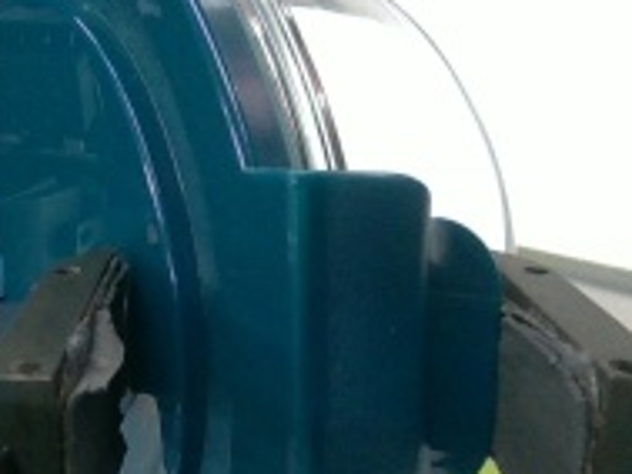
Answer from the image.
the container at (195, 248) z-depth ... 84 mm
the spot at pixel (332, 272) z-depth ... 71 mm
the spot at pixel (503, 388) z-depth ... 87 mm
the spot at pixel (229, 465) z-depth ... 84 mm
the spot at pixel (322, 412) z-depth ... 72 mm
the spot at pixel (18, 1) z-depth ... 131 mm
